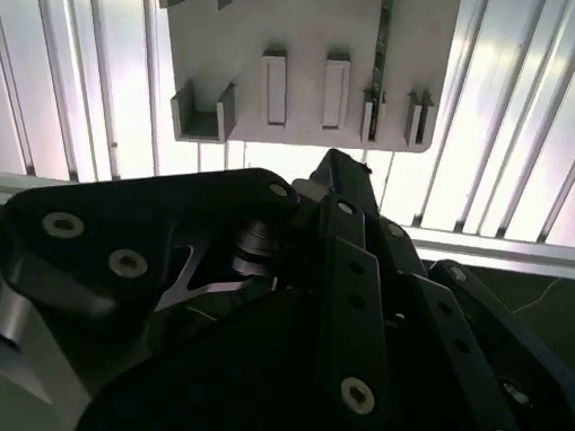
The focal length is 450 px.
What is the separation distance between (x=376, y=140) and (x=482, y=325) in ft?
0.785

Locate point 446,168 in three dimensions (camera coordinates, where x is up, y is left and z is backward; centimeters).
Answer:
(4.0, -13.7, -37.7)

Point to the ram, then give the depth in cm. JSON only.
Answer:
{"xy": [383, 35], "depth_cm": 31.1}

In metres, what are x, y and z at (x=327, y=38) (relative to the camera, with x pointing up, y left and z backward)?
(0.128, -0.029, -0.319)

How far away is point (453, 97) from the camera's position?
0.342 metres

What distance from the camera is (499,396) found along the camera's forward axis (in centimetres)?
7.6

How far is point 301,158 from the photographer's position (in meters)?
0.385

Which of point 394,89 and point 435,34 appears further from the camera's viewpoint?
point 394,89

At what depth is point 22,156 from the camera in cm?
41.1

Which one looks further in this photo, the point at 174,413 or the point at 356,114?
the point at 356,114

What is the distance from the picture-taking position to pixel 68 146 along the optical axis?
0.404 meters

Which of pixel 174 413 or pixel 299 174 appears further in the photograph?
pixel 299 174

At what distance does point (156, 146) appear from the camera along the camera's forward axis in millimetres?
393

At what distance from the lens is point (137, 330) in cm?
7.7

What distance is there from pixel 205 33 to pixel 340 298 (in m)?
0.293

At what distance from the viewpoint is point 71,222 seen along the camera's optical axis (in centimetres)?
7.9

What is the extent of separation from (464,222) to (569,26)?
0.180 metres

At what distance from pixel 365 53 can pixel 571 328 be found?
142.9 cm
